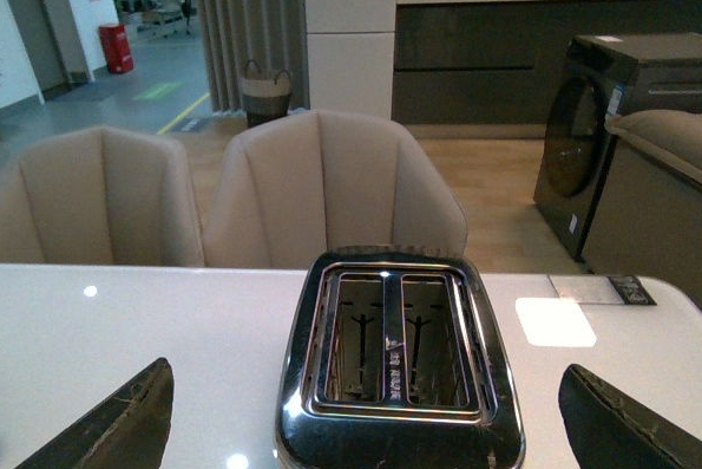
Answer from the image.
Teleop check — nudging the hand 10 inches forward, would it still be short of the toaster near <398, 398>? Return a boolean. false
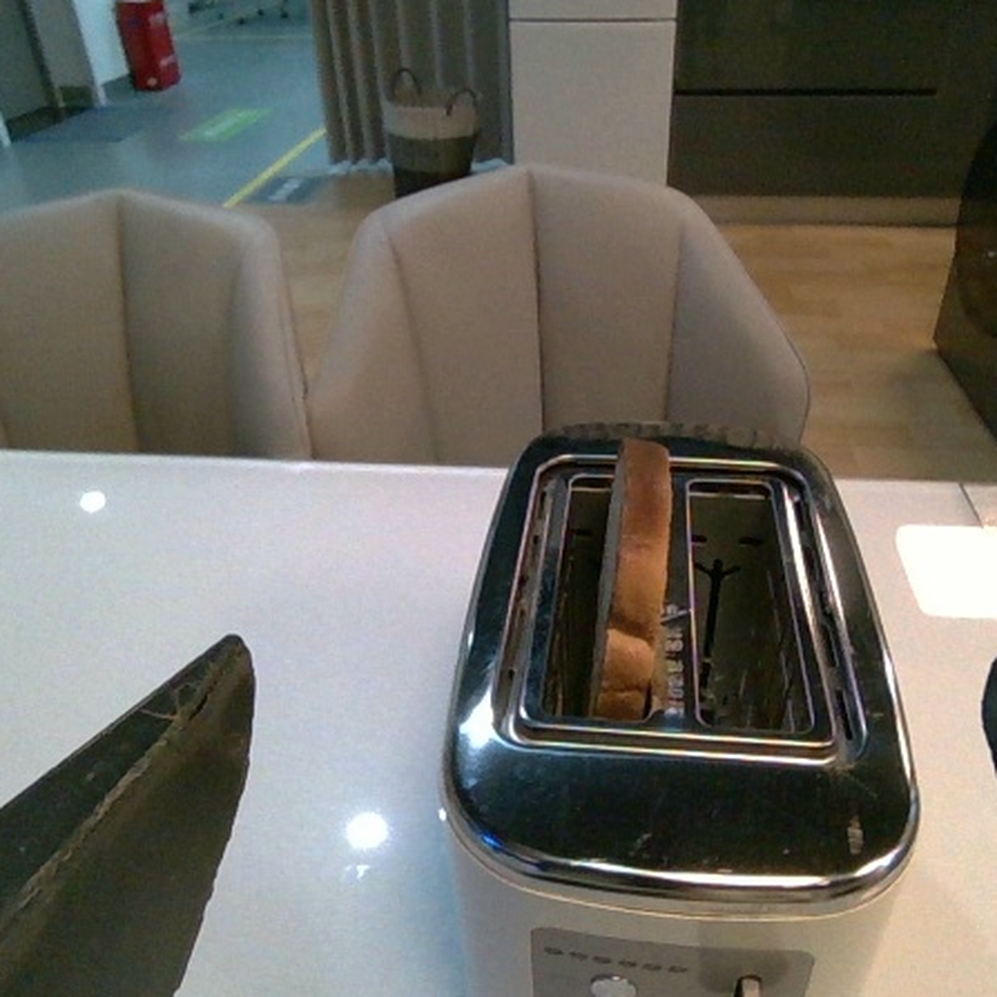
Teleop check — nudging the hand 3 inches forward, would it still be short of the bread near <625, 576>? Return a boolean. true
